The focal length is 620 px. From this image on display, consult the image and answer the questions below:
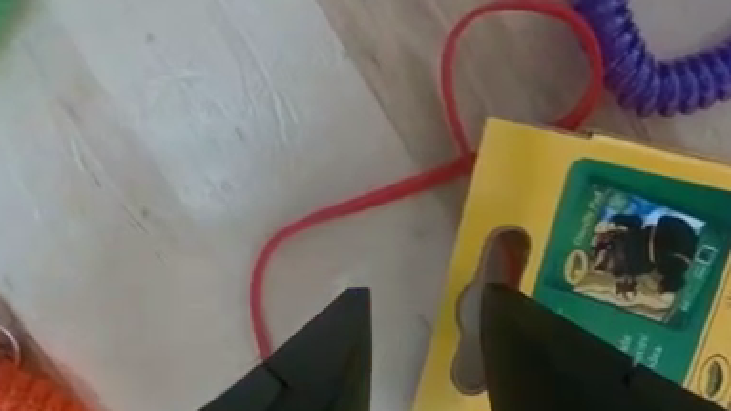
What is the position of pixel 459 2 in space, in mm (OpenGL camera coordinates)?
(18, 39, -118)

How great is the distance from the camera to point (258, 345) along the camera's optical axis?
13.2 centimetres

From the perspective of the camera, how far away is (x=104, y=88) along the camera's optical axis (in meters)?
0.123

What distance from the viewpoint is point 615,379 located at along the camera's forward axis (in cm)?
6.9

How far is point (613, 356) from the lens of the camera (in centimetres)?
7.6

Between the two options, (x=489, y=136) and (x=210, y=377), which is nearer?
(x=489, y=136)

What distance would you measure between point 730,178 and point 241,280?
9.6 centimetres

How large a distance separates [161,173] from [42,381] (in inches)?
2.06

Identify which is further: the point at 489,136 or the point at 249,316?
the point at 249,316

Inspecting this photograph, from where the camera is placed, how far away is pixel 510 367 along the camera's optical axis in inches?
3.49

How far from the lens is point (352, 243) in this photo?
128 mm

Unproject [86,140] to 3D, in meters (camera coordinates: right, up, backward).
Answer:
(-0.056, 0.013, -0.125)

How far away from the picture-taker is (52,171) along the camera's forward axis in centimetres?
12.6

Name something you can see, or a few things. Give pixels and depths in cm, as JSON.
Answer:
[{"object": "crayon box", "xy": [697, 324], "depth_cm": 11.5}]

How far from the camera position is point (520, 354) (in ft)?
0.278

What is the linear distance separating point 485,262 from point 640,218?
0.029m

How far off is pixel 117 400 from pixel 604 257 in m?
0.106
